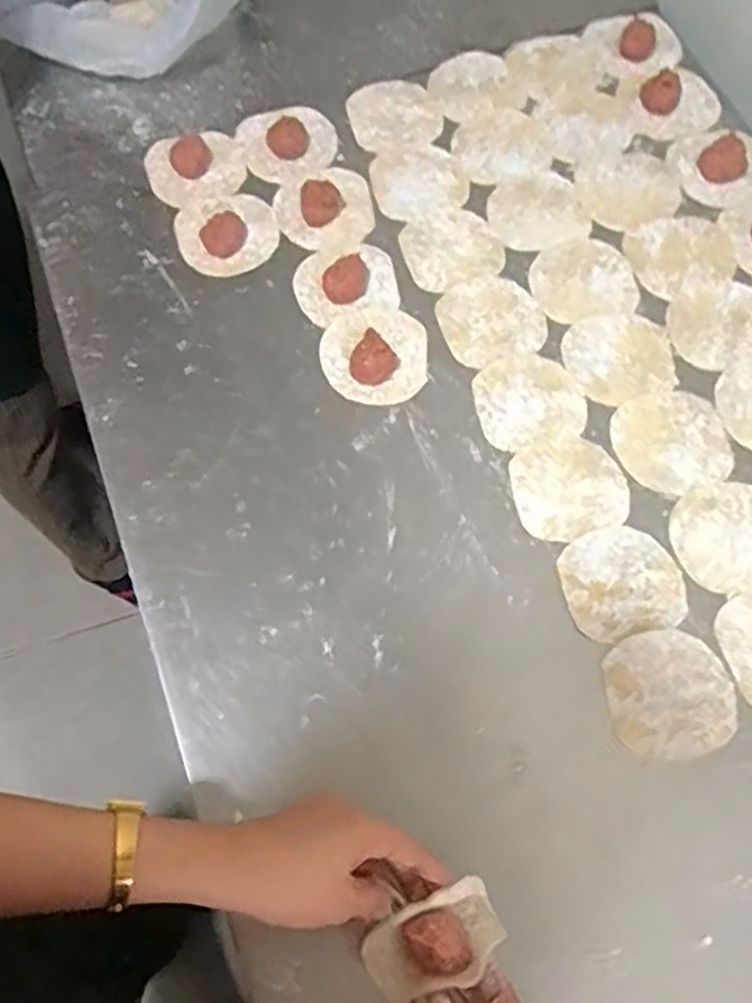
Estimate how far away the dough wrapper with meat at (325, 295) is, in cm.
60.4
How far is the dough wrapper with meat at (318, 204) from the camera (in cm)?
62.6
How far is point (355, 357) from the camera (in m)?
0.563
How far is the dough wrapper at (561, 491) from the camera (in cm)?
54.1
